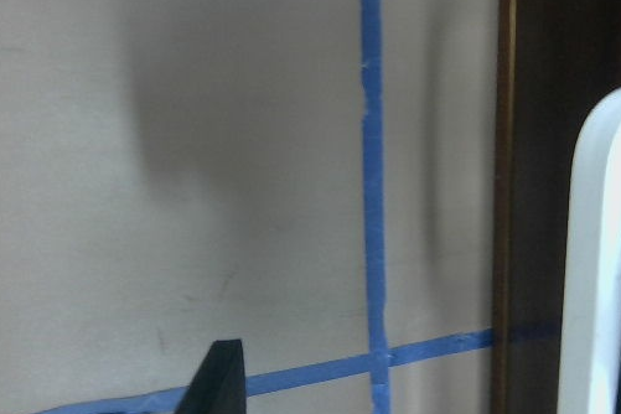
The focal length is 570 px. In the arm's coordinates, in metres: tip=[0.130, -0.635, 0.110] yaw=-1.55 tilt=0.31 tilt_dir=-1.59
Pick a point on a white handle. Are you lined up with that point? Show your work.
White handle: at (617, 129)
Spot straight below the gripper: (326, 238)
Gap right in the picture: about 0.038 m
Gap up in the picture: about 0.063 m
Picture right, in the arm's axes = (cos(yaw), sin(yaw)) = (cos(-1.55), sin(-1.55)) = (0.021, -1.000)
Picture up, in the arm's axes = (-sin(yaw), cos(yaw)) = (1.000, 0.021)
Move = gap right * picture right + gap up * picture up = 0.038 * (0.021, -1.000) + 0.063 * (1.000, 0.021) = (0.064, -0.037) m
New position = tip + move = (0.130, -0.635) + (0.064, -0.037) = (0.194, -0.672) m
Length of the move = sqrt(0.064^2 + (-0.037)^2) = 0.074 m
Lined up (within 0.02 m)? 0.074 >= 0.02, so no
